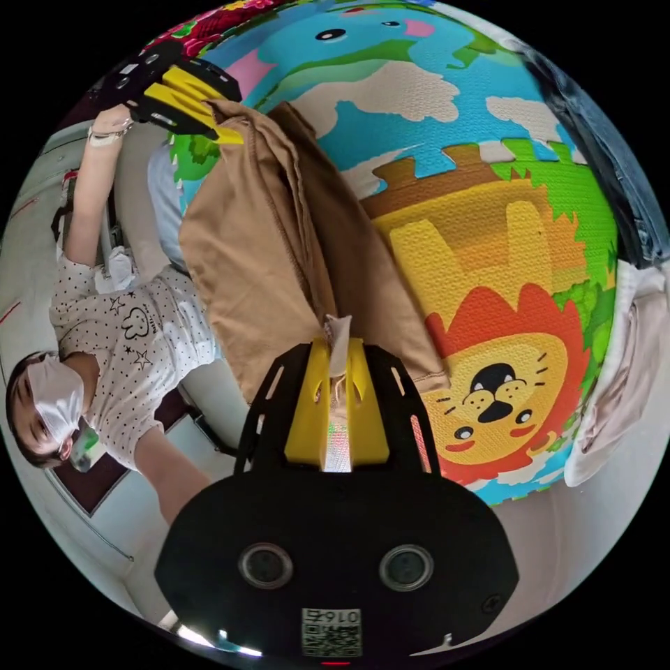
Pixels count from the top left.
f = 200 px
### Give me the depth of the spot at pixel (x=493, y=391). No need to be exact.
27 centimetres.

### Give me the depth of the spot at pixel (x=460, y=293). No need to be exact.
24 centimetres.

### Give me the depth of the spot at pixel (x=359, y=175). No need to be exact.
21 centimetres.

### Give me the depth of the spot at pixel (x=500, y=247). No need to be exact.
19 centimetres.

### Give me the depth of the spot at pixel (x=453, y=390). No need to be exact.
30 centimetres.

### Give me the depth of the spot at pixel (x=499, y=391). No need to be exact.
27 centimetres.

